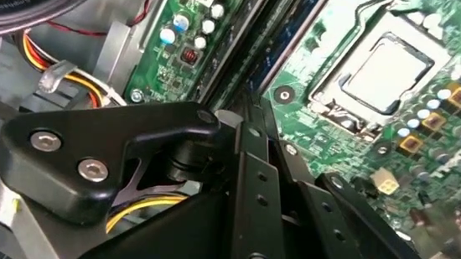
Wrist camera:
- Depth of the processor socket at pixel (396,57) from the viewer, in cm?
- 17.3cm
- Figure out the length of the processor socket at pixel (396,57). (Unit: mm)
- 66mm
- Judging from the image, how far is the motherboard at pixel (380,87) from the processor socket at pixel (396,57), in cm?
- 1.8cm
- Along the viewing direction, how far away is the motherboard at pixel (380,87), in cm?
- 18.1cm
